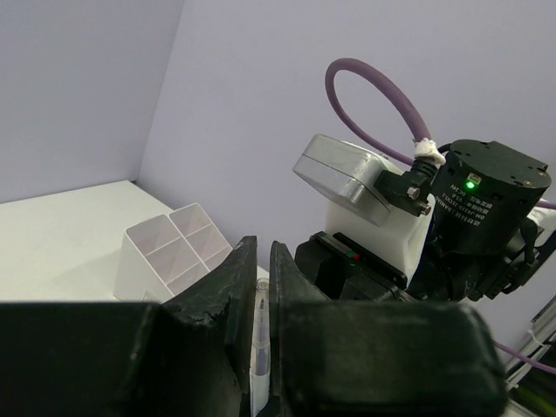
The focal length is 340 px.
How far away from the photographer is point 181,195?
922 millimetres

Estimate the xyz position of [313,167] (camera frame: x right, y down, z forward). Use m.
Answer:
(0.017, -0.019, 0.160)

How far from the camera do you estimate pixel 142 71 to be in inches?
31.00

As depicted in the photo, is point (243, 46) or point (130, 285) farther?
point (243, 46)

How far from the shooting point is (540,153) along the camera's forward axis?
0.588 metres

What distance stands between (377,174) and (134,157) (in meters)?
0.895

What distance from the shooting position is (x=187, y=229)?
66.1cm

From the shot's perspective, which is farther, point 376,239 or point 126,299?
point 126,299

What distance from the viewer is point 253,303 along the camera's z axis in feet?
0.356

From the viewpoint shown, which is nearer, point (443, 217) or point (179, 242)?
point (443, 217)

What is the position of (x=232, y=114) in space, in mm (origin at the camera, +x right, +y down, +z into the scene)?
(-107, -221, 810)

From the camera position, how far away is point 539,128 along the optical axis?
0.581m

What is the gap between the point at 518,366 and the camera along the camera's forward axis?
0.662 m

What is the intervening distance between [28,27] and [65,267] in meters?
0.392

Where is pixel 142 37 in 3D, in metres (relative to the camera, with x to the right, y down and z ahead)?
(-0.293, -0.370, 0.739)

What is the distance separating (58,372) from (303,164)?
143 millimetres

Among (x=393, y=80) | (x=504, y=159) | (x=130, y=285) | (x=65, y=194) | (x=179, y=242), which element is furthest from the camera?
(x=65, y=194)

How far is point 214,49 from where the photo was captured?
79.2cm

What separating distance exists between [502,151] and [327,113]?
547 mm

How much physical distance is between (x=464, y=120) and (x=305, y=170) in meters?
0.584

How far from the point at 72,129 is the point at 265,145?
410 millimetres

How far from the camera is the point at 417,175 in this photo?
0.462ft

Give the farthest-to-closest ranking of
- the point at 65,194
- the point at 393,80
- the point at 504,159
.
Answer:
the point at 65,194
the point at 393,80
the point at 504,159
